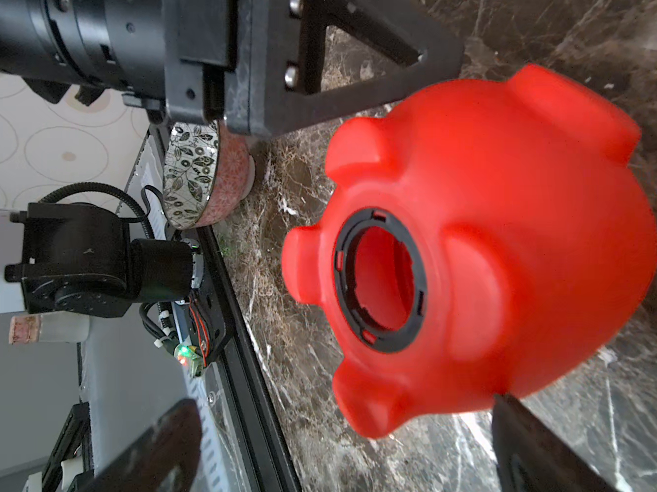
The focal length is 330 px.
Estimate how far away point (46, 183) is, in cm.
54.4
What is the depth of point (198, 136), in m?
0.347
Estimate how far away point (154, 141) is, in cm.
53.3
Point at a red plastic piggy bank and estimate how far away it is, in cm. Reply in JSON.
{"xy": [476, 260], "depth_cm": 7.7}
